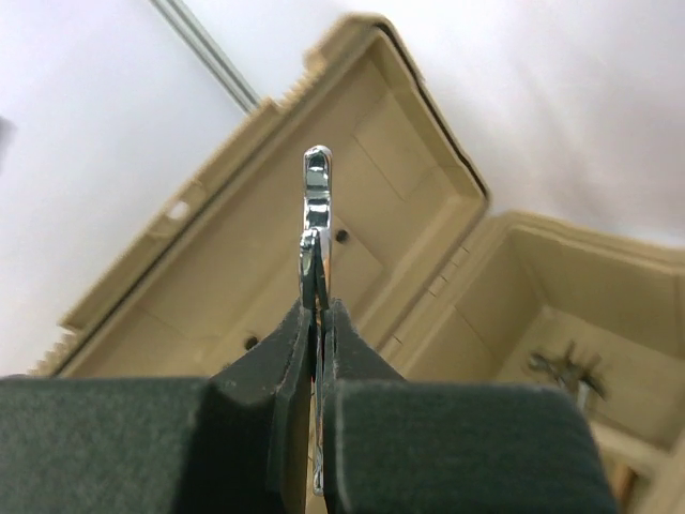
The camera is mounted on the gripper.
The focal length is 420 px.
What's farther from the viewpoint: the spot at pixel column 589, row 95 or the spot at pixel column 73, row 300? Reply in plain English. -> The spot at pixel column 73, row 300 is the more distant one.
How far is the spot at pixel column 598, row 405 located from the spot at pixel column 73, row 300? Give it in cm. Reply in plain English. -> Roughly 73.8 centimeters in a straight line.
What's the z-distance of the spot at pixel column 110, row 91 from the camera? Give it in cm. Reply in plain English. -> 64.5 centimeters or so.
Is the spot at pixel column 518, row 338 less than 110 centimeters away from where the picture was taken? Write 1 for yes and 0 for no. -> 1
